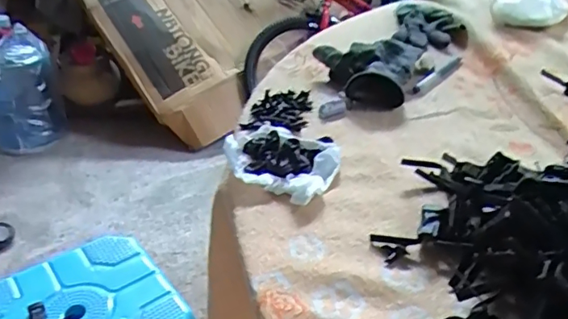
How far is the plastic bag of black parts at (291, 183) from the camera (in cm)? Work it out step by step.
Endpoints: (223, 144), (335, 177)
Physical size: about 10.7 cm
Size in the image = sqrt((335 - 223)^2 + (177 - 144)^2) = 117 px
Focal length: about 530 px
Distance = focal length * physical size / size in the image = 530 * 10.7 / 117 = 48.5 cm
